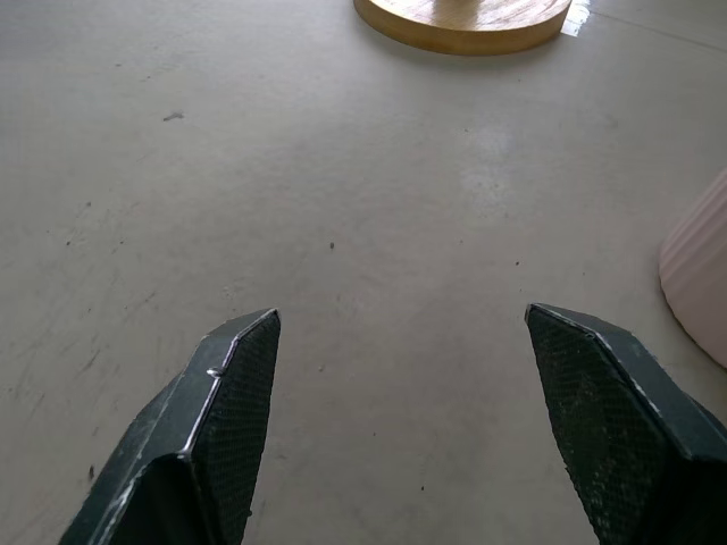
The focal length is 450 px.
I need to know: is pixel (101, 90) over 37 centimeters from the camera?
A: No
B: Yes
A

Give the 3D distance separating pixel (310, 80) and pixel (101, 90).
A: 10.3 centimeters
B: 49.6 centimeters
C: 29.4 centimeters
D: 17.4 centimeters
A

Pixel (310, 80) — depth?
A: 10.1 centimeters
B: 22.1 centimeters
B

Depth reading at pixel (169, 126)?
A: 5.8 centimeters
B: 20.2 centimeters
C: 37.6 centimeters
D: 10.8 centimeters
B

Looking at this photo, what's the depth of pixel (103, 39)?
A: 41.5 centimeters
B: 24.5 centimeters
B

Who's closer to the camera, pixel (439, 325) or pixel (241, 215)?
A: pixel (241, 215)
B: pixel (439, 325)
B

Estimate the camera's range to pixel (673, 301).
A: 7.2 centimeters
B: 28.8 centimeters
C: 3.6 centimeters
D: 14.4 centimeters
D

